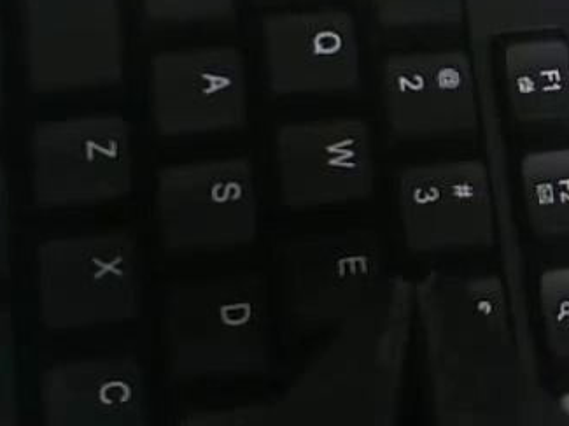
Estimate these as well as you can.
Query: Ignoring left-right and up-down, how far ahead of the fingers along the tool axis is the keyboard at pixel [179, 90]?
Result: 3.6 centimeters
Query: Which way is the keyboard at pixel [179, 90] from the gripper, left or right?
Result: left
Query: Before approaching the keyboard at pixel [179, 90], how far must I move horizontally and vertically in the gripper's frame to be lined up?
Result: left 3.8 centimeters, up 3.2 centimeters
